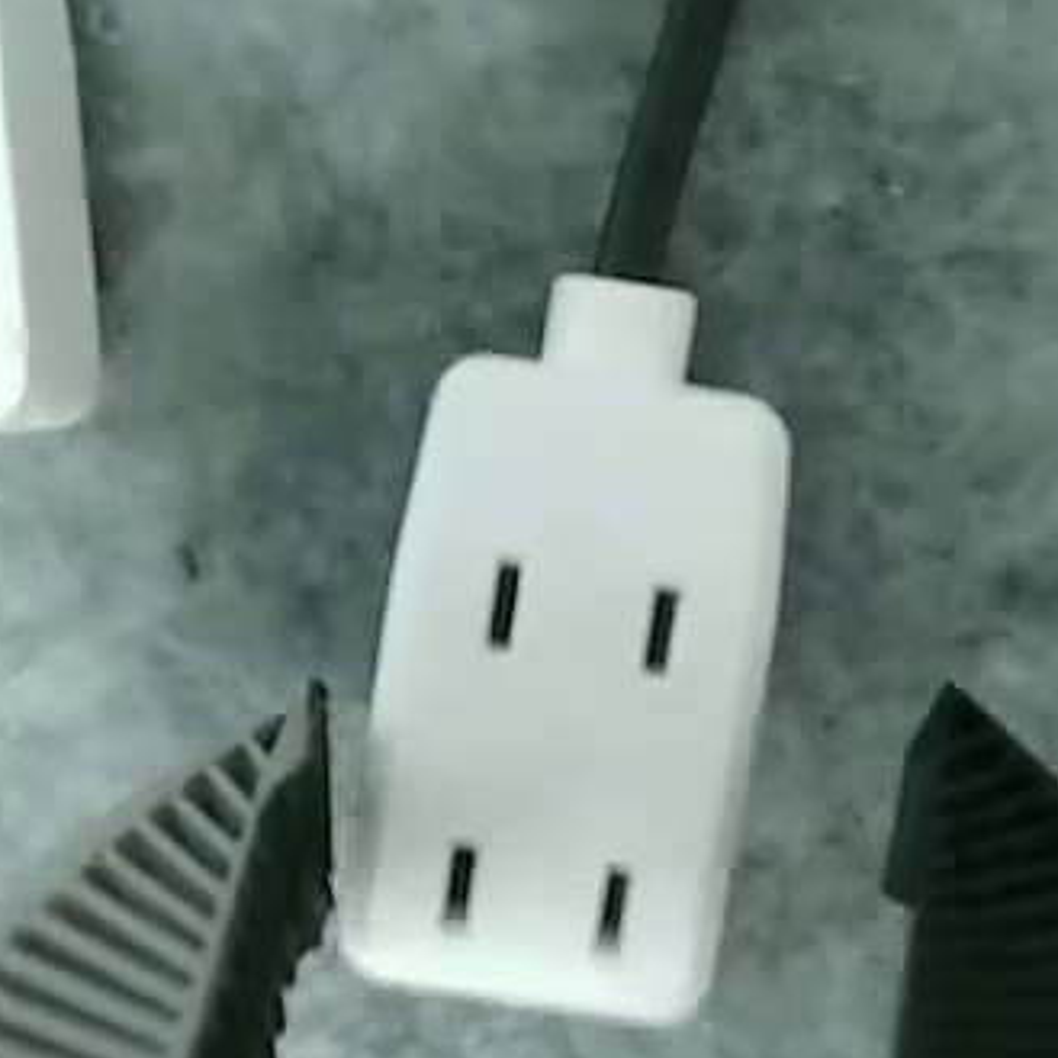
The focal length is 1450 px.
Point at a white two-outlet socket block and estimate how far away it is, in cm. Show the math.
Location: (574, 705)
Edges: (510, 1005), (642, 284)
Span in the image = sqrt((642 - 510)**2 + (1005 - 284)**2) = 733 px
Real span ~ 5.6 cm
Depth = focal length * real span / span in the image = 1450 * 5.6 / 733 = 11.1 cm
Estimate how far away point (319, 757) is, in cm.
11.4
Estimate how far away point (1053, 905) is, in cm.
9.6
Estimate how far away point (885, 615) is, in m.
0.128
